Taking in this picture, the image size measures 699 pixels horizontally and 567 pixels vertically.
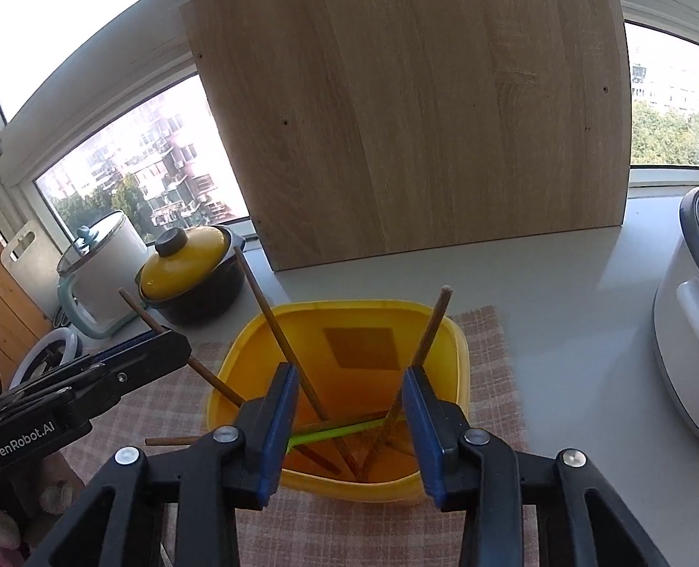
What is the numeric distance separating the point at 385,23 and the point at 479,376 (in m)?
0.379

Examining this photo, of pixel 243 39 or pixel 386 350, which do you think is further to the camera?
pixel 243 39

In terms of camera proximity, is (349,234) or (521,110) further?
(349,234)

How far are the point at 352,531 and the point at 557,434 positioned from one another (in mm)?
194

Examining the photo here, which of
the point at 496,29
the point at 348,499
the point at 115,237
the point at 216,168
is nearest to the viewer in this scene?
the point at 348,499

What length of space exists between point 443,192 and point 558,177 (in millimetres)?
161

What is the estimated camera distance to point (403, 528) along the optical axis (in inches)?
8.40

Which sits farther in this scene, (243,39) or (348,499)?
(243,39)

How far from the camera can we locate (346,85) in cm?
33.0

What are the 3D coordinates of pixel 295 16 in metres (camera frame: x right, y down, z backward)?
(-0.059, -0.296, -0.281)

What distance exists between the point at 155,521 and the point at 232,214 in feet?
1.969

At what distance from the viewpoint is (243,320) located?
17.18 inches

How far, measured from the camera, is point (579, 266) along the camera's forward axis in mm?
359

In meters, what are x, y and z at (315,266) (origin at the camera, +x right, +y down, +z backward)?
(-0.050, -0.025, -0.485)

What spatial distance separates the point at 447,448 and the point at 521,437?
226 mm

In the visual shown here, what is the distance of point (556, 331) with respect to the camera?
306 mm

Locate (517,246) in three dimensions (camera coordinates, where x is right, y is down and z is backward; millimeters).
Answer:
(226, -49, -412)

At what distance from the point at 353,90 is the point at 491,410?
35.9 centimetres

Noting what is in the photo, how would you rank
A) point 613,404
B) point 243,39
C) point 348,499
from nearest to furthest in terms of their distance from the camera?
point 348,499 → point 613,404 → point 243,39

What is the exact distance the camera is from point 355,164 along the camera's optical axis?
389 mm

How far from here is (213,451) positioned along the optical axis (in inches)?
2.70

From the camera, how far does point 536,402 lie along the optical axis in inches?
10.27

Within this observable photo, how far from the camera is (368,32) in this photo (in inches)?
11.41
